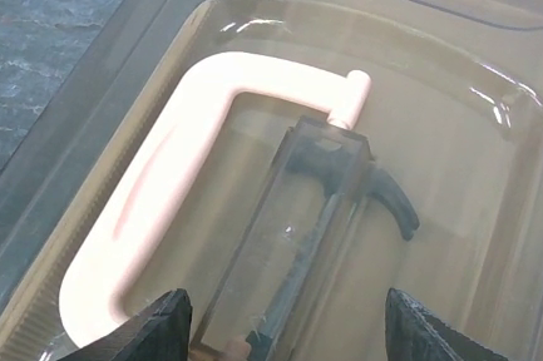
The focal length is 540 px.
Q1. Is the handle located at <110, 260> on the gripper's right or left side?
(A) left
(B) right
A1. (A)

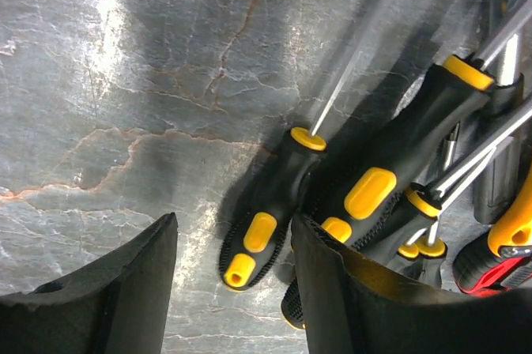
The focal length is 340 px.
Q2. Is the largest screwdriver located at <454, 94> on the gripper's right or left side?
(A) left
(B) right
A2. (B)

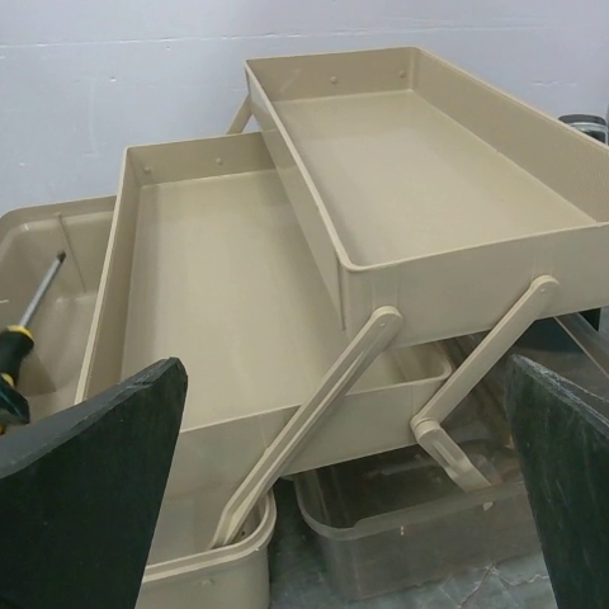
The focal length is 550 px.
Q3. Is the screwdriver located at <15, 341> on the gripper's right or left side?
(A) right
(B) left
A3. (B)

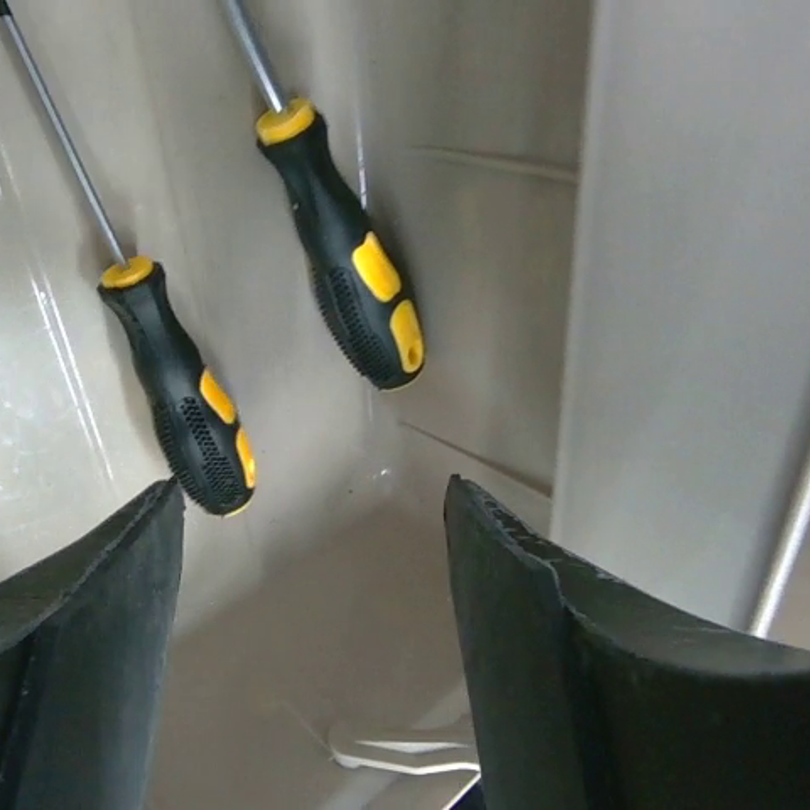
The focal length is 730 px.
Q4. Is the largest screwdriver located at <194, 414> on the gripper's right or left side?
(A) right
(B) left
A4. (B)

